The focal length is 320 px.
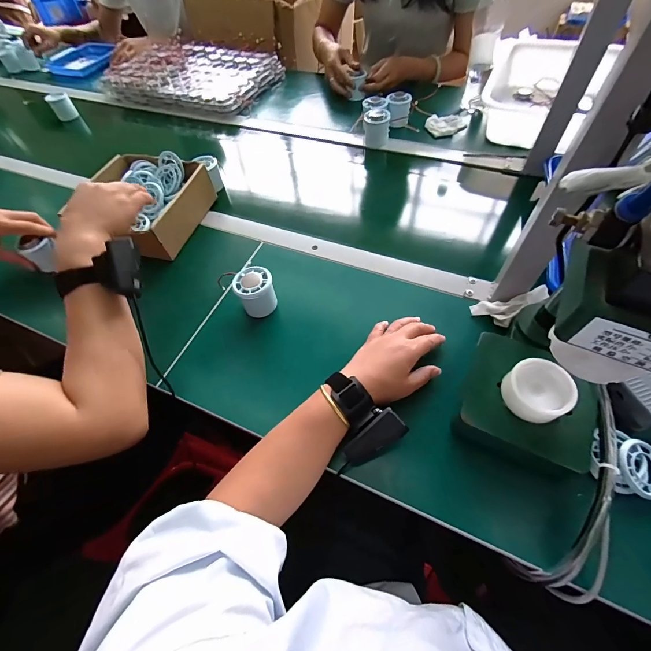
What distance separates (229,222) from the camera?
24.98 inches

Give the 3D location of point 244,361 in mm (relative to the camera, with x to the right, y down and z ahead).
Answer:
(-119, 52, 478)

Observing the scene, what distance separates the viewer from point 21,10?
171.3 cm

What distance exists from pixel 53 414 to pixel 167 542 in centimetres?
17.0

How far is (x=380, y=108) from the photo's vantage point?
0.711 meters

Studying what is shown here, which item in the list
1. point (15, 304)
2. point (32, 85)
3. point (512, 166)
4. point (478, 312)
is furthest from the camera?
point (32, 85)

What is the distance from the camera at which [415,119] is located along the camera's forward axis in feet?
2.499

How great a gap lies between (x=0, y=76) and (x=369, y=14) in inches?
58.56

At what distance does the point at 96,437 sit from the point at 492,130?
922 mm

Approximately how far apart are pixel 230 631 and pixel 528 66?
1.129 m

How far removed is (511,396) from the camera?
338 mm

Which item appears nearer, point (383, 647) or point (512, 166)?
point (383, 647)

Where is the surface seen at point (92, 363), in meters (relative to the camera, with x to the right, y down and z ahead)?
(-0.259, 0.043, 0.360)

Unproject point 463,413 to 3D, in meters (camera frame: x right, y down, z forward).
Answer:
(0.150, 0.096, 0.352)

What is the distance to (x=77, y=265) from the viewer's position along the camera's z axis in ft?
1.266

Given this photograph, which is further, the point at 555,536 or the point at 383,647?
the point at 555,536

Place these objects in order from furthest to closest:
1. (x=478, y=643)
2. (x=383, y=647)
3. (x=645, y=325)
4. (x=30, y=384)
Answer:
1. (x=30, y=384)
2. (x=478, y=643)
3. (x=383, y=647)
4. (x=645, y=325)

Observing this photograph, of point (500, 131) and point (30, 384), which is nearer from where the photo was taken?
point (30, 384)

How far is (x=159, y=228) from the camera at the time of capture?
0.530 metres

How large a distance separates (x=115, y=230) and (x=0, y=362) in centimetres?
65.1

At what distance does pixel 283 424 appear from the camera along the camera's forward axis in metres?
0.349

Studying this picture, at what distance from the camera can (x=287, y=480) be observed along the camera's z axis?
13.20 inches

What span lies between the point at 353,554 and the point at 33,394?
47.2 centimetres
